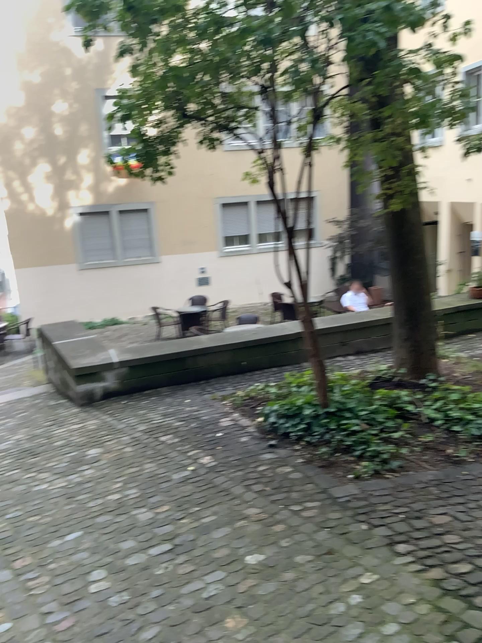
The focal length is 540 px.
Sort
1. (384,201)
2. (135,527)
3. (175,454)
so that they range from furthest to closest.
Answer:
(384,201) → (175,454) → (135,527)

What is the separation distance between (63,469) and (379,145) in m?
3.25

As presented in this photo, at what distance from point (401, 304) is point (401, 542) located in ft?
8.17

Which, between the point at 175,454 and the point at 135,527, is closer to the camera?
the point at 135,527

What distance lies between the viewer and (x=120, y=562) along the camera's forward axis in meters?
2.56

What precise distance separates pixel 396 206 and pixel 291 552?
9.94ft

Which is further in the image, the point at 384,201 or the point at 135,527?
the point at 384,201

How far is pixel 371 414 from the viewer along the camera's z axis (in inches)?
159

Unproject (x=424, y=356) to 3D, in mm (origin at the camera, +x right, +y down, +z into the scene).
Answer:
(1648, 377, 4793)

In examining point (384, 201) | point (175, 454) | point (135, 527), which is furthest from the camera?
point (384, 201)

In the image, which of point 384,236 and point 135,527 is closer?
point 135,527

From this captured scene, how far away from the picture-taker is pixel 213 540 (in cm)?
269

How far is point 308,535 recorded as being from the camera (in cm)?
266

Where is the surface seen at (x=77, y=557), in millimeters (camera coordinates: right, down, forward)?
(-795, 1192, 2629)

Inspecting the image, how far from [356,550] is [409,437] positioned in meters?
1.41

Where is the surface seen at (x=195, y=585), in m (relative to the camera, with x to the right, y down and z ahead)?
(-0.19, 1.18, 2.34)

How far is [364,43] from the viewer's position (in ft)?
8.60

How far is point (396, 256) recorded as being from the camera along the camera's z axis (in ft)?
15.1

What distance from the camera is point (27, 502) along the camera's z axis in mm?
3309

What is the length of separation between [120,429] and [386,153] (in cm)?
307

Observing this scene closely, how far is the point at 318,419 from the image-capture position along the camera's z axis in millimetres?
4004

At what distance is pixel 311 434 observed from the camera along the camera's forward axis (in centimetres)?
390

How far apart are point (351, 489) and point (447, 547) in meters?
0.70
